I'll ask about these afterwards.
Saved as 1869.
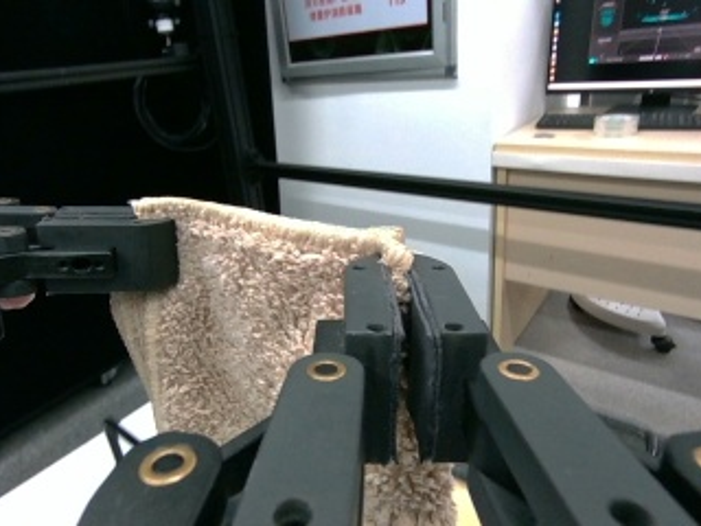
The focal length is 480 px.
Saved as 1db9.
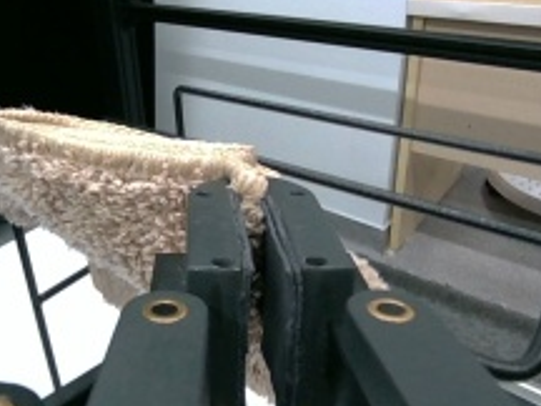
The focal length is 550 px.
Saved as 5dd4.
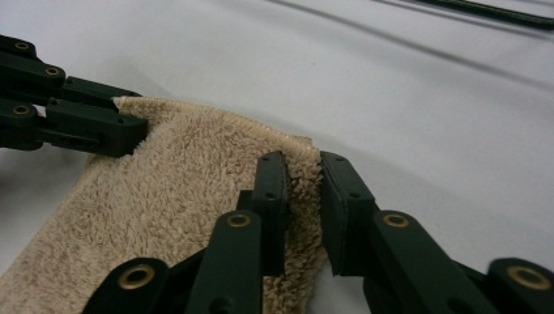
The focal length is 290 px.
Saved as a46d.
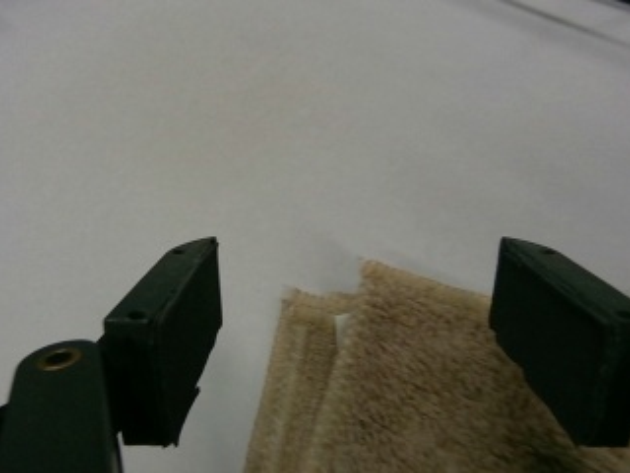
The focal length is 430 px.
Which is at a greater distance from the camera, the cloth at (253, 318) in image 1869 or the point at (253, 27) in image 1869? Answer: Of the cloth at (253, 318) in image 1869 and the point at (253, 27) in image 1869, the one with the larger depth is the point at (253, 27) in image 1869.
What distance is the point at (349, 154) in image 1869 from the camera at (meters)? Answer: Relative to the camera, the point at (349, 154) in image 1869 sits at a depth of 1.6 m.
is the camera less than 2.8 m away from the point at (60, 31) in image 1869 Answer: yes
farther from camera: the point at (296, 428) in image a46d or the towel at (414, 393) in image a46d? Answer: Of the pair the point at (296, 428) in image a46d and the towel at (414, 393) in image a46d, the one farther out is the point at (296, 428) in image a46d.
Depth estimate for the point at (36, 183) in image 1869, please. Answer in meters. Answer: The point at (36, 183) in image 1869 is at a depth of 1.2 m.
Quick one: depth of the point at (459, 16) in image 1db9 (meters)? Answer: The distance between the lens and the point at (459, 16) in image 1db9 is 1.2 m.
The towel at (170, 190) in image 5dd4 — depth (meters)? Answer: The camera sees the towel at (170, 190) in image 5dd4 at a depth of 0.1 m.
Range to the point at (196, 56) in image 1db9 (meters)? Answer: The estimated depth of the point at (196, 56) in image 1db9 from the camera is 1.7 m.
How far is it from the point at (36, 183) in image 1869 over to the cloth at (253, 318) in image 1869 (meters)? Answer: The vector from the point at (36, 183) in image 1869 to the cloth at (253, 318) in image 1869 has a length of 1.3 m.
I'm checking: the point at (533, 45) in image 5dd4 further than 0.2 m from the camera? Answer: no
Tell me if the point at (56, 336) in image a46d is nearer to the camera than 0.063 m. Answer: no
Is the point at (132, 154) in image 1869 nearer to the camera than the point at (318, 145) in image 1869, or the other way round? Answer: In the depth comparison of the point at (318, 145) in image 1869 and the point at (132, 154) in image 1869, the closer one is the point at (132, 154) in image 1869.
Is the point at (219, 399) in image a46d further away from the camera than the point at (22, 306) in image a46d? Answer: no
